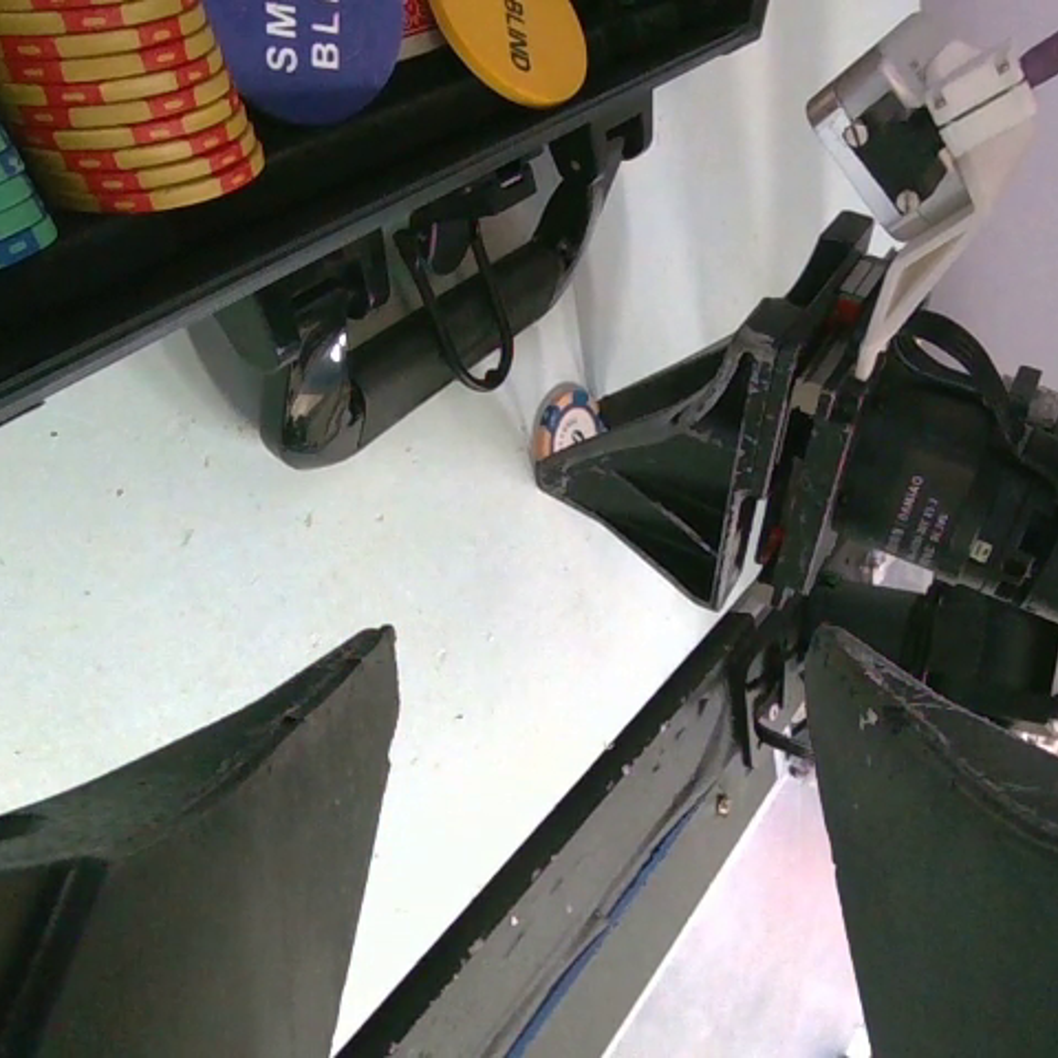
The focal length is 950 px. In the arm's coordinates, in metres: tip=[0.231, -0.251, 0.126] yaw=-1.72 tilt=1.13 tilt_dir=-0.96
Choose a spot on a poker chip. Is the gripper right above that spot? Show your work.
Poker chip: pixel (309, 49)
Where the gripper would land: (152, 558)
Gap right in the picture ≈ 0.022 m
Gap up in the picture ≈ 0.107 m
Picture right, in the arm's axes = (cos(yaw), sin(yaw)) = (cos(-1.72), sin(-1.72)) = (-0.149, -0.989)
Picture up, in the arm's axes = (-sin(yaw), cos(yaw)) = (0.989, -0.149)
Move = gap right × picture right + gap up × picture up = 0.022 × (-0.149, -0.989) + 0.107 × (0.989, -0.149) = (0.103, -0.038) m
Goal = tip + move = (0.231, -0.251) + (0.103, -0.038) = (0.334, -0.289) m
Distance to move = √(0.103² + (-0.038)²) = 0.110 m
Lined up (within 0.02 m)? 0.110 ≥ 0.02, so no
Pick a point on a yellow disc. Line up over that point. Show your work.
Yellow disc: pixel (203, 188)
Where the gripper would land: (152, 558)
Gap right in the picture ≈ -0.012 m (measured in the arm's xy plane; from this camera angle, the point appears right of the landing spot)
Gap up in the picture ≈ 0.074 m
Picture right, in the arm's axes = (cos(yaw), sin(yaw)) = (cos(-1.72), sin(-1.72)) = (-0.149, -0.989)
Picture up, in the arm's axes = (-sin(yaw), cos(yaw)) = (0.989, -0.149)
Move = gap right × picture right + gap up × picture up = -0.012 × (-0.149, -0.989) + 0.074 × (0.989, -0.149) = (0.075, 0.001) m
Goal = tip + move = (0.231, -0.251) + (0.075, 0.001) = (0.306, -0.250) m
Distance to move = √(0.075² + 0.001²) = 0.075 m
Already lined up (within 0.02 m)? 0.075 ≥ 0.02, so no
